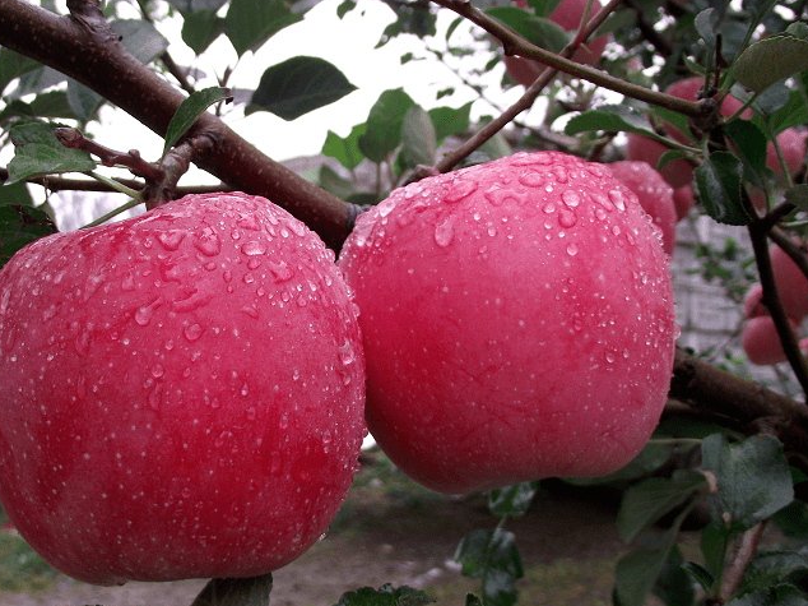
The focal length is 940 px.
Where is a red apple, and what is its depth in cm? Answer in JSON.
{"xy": [170, 393], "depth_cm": 20.2}
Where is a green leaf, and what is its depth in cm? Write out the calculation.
Location: (298, 87)
Edge pixels: (251, 98), (346, 77)
Size in the image = sqrt((346 - 251)^2 + (98 - 77)^2) = 97 px
Physical size: about 3.2 cm
Distance from the camera = focal length * physical size / size in the image = 940 * 3.2 / 97 = 31.0 cm
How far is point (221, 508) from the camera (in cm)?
20.5
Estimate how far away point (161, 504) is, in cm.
20.3
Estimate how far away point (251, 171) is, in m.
0.264
